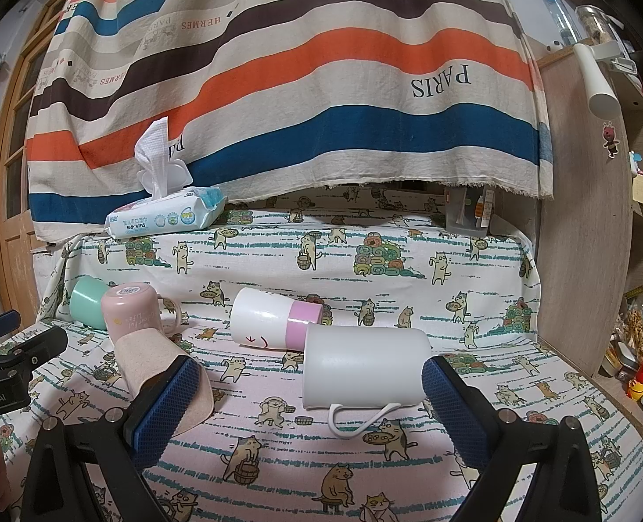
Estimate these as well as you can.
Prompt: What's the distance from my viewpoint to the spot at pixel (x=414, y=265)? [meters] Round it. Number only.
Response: 0.38

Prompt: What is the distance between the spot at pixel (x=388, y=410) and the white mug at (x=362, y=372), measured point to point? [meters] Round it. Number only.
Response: 0.04

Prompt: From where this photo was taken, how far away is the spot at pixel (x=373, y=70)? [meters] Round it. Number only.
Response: 0.31

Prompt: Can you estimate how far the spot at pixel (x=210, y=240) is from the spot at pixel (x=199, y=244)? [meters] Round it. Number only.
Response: 0.02

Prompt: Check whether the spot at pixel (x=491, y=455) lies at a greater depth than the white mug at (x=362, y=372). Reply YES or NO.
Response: NO

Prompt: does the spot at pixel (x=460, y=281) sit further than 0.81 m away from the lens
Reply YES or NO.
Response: NO

